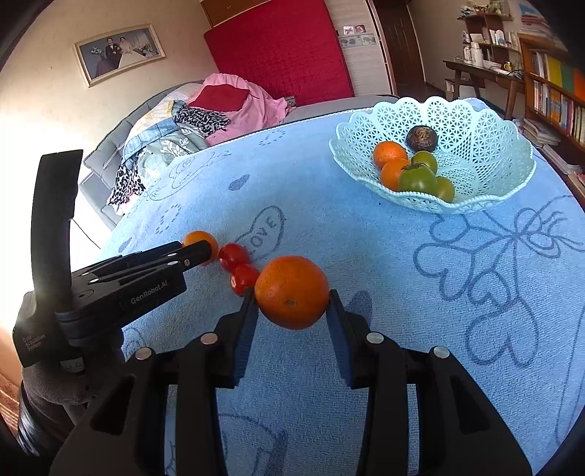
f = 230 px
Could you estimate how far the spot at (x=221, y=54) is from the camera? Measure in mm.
2349 mm or so.

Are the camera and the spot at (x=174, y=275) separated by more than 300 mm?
No

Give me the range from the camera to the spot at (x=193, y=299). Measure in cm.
20.1 cm from the camera.

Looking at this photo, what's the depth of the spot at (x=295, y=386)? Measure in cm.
12.4 cm or so.

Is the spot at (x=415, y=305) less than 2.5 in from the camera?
No

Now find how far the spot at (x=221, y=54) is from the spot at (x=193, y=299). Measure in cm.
Best guess: 364.3 cm.

